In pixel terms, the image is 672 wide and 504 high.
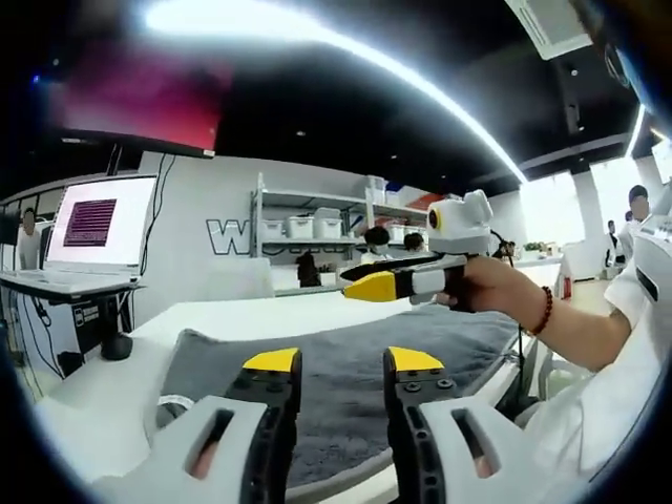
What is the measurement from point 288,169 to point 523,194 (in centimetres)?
506.0

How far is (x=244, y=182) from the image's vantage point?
2786mm

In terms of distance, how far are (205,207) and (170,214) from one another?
490mm

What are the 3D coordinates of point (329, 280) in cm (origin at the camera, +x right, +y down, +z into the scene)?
(-14.6, 39.5, 294.3)

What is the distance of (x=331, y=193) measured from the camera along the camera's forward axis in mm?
3504

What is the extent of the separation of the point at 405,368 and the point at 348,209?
11.151 ft

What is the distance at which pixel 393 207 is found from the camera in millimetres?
3284

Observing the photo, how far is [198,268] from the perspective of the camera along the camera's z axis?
7.657ft

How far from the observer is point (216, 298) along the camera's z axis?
43.52 inches

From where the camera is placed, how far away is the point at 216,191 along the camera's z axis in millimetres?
2556

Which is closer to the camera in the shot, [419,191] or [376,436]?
[376,436]

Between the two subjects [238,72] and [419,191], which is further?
[419,191]

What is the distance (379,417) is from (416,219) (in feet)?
13.62

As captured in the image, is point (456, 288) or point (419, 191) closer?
point (456, 288)

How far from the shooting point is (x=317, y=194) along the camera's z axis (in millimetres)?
2647

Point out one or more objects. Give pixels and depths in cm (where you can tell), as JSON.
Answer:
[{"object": "grey towel", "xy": [347, 368], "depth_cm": 25.1}, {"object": "white table", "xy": [252, 315]}]

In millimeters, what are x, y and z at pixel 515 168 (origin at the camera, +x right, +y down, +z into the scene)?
(3491, -1649, 3179)

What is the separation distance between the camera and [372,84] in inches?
73.96
